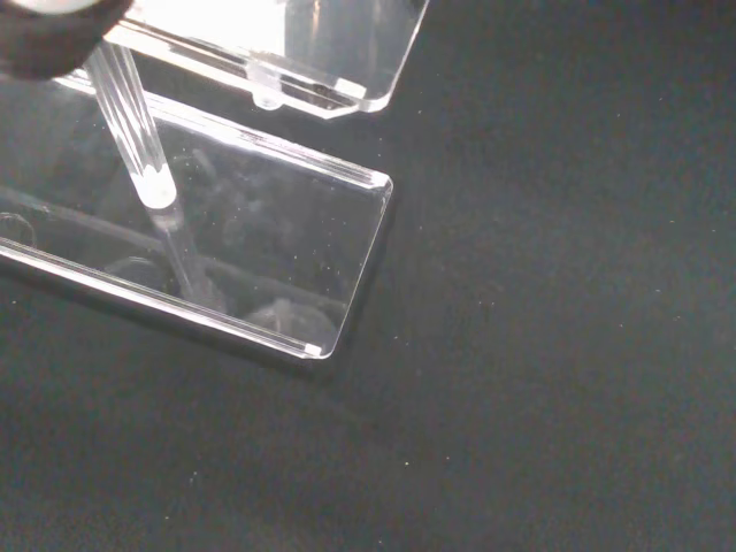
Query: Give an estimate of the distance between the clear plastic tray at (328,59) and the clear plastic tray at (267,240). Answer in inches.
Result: Straight line: 7.0 in.
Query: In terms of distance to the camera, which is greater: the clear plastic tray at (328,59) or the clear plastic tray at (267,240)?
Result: The clear plastic tray at (267,240), I'd say.
